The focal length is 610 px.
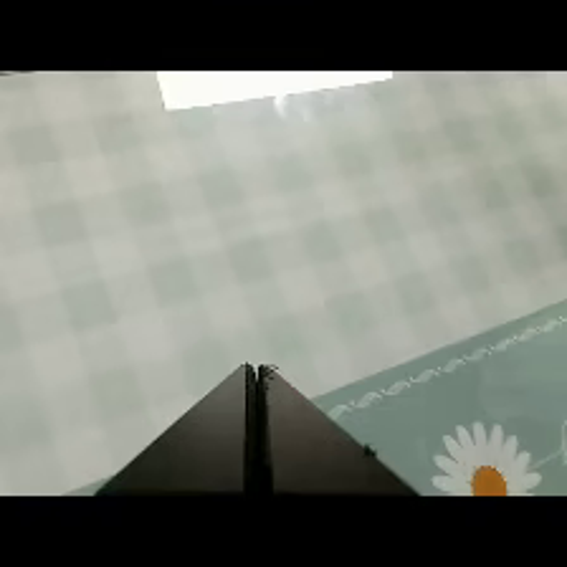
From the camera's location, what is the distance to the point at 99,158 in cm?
55.6

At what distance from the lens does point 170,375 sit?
51.0 cm

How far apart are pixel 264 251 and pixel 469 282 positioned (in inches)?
8.82

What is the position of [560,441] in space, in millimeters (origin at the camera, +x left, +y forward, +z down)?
(-295, 605, 148)

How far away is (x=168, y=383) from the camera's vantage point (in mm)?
508

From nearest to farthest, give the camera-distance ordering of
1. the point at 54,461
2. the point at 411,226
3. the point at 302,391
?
the point at 54,461, the point at 302,391, the point at 411,226

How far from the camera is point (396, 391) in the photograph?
22.39 inches

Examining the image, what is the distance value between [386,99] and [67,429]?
1.586ft

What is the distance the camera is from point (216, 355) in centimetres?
52.8

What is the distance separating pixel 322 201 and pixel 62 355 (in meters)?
0.292

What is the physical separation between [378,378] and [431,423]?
6.6 cm

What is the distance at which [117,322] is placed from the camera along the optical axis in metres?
0.512

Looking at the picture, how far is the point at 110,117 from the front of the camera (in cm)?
57.3

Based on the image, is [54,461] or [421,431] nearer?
[54,461]

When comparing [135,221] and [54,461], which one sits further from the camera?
[135,221]

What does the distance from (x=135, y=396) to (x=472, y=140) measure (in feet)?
1.577

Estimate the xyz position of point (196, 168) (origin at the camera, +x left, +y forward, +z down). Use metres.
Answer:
(0.065, 0.583, -0.120)

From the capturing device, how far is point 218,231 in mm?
568

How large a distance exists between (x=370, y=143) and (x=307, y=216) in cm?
12.5

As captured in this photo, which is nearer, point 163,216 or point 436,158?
point 163,216

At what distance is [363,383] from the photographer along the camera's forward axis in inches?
22.08

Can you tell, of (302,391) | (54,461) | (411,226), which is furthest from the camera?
(411,226)

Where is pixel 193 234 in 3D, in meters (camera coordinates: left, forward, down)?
(0.065, 0.560, -0.055)
